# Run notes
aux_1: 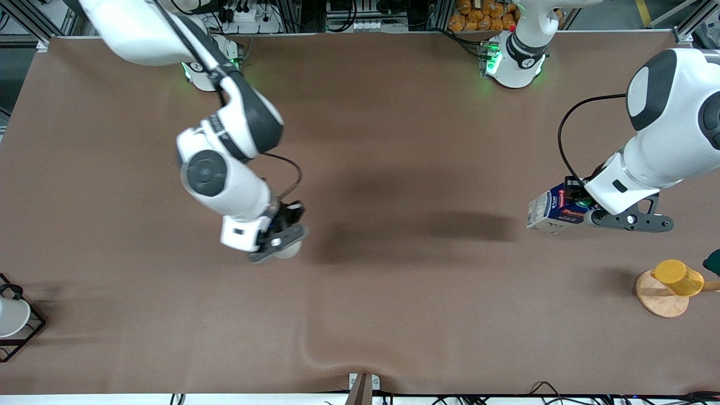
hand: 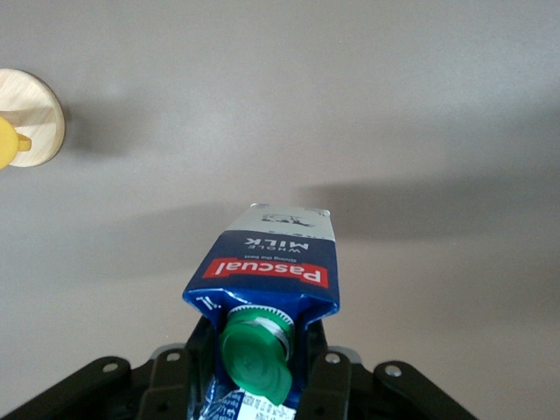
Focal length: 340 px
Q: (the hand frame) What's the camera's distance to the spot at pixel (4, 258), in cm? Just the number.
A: 53.3
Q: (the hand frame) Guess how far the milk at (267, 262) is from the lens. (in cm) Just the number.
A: 15.9
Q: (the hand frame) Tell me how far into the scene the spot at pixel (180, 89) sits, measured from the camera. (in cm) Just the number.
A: 44.7
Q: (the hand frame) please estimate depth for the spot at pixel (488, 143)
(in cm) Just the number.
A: 43.4
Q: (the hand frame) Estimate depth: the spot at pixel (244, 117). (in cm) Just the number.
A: 45.0
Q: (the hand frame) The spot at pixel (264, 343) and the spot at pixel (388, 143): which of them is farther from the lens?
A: spot at pixel (388, 143)
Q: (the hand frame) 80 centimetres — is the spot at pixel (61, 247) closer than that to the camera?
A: yes
